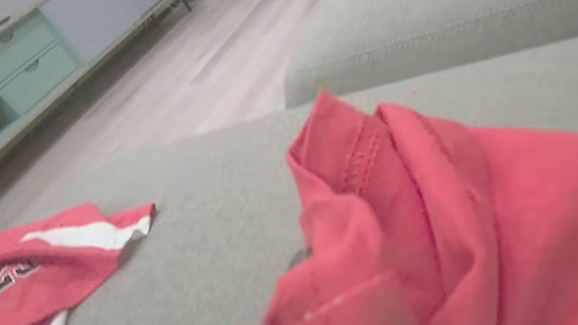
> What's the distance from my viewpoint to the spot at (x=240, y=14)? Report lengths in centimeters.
Seen from the camera, the spot at (x=240, y=14) lies at a depth of 244.6 cm.
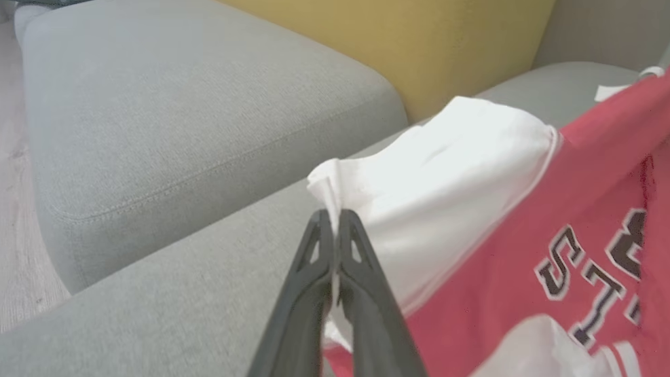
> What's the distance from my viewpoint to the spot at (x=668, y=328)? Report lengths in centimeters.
Seen from the camera, the spot at (x=668, y=328) lies at a depth of 18.4 cm.
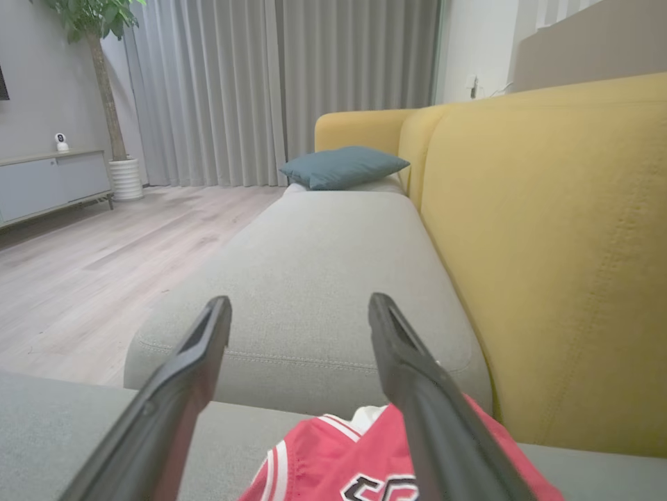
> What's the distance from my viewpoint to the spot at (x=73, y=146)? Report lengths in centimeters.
Seen from the camera, the spot at (x=73, y=146) lies at a depth of 275.6 cm.
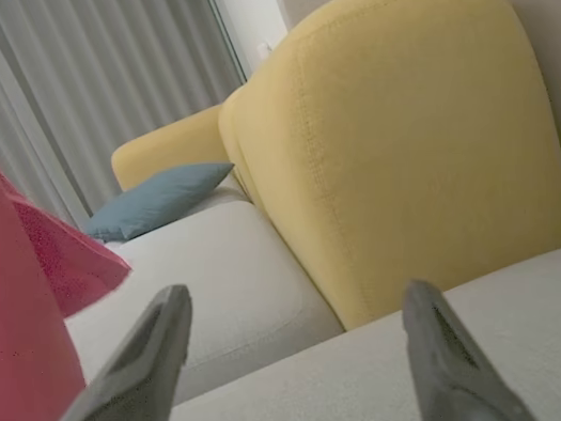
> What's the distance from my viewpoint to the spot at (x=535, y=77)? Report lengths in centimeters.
Seen from the camera, the spot at (x=535, y=77) lies at a depth of 59.2 cm.
